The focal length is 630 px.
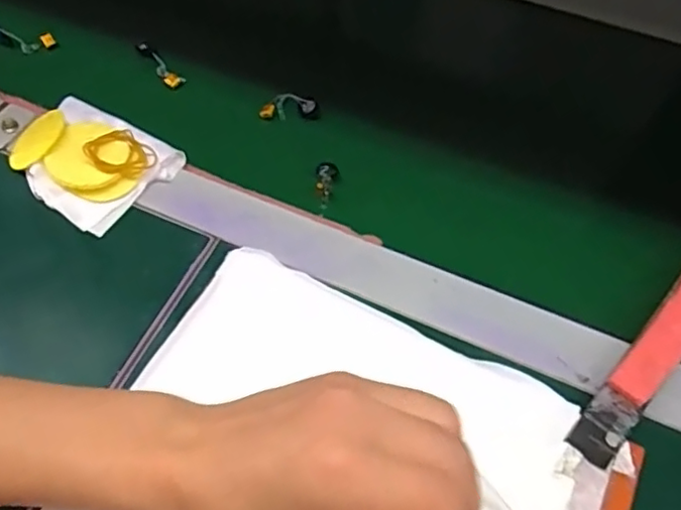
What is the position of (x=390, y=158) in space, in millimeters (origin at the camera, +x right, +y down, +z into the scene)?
(35, -69, 454)

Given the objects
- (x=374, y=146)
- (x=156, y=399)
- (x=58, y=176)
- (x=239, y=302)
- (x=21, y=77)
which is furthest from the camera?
(x=21, y=77)

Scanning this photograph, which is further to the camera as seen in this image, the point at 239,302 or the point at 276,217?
the point at 276,217

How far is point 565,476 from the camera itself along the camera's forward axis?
31.8cm

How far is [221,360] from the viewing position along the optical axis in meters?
0.348

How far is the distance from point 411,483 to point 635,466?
0.166 m

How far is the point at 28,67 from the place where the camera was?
1.716ft

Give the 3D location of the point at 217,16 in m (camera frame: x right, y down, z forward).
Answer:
(-0.225, -0.431, 1.133)

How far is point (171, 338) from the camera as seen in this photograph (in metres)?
0.349

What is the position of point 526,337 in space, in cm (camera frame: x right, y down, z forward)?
(10.8, 4.9, 37.5)

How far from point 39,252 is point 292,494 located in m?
0.253

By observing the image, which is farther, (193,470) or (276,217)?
(276,217)

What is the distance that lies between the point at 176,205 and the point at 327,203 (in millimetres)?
105

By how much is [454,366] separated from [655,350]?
0.108 m

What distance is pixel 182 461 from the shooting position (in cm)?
24.3

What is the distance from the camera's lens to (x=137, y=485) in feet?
0.796

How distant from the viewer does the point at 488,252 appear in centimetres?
40.8

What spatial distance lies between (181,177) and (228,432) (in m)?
0.234

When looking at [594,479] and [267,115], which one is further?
[267,115]

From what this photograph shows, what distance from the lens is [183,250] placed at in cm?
39.3

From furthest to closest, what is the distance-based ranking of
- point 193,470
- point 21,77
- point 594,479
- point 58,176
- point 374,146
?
point 21,77 > point 374,146 > point 58,176 > point 594,479 > point 193,470

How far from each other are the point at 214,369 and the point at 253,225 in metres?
0.107

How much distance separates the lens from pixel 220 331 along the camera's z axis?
356mm
